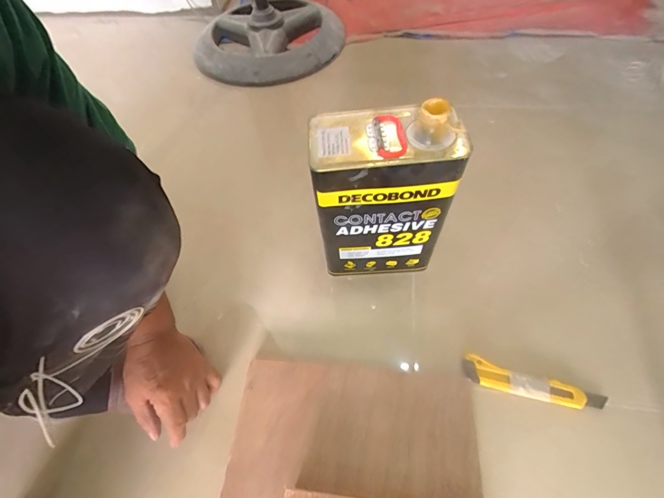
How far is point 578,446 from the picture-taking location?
15.41 inches

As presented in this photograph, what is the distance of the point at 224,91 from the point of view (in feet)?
2.877

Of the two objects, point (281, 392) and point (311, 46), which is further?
point (311, 46)

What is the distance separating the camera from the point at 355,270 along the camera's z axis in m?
0.509

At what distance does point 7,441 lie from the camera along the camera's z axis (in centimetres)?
42.5

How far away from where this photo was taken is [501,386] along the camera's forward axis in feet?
1.384

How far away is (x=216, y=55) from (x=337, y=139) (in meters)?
0.648

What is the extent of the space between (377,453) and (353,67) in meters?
1.143

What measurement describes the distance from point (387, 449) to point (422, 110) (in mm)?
381

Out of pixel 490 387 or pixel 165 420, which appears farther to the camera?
pixel 490 387

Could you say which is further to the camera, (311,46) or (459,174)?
(311,46)

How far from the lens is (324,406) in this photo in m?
0.417

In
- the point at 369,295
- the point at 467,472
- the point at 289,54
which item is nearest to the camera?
the point at 467,472

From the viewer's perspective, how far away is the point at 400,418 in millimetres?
404

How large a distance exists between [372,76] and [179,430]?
3.637ft

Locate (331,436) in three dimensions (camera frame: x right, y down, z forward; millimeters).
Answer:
(0, 229, 399)

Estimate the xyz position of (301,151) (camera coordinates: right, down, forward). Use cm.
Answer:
(-6.8, -22.0, 73.0)

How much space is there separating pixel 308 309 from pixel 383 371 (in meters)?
0.142

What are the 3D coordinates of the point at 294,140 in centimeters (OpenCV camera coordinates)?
(-8.5, -24.7, 74.1)

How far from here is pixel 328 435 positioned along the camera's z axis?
1.311ft

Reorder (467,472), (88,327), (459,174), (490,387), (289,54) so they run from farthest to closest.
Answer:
(289,54) > (490,387) > (467,472) > (459,174) > (88,327)

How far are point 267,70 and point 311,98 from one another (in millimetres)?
159

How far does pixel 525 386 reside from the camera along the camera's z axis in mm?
416
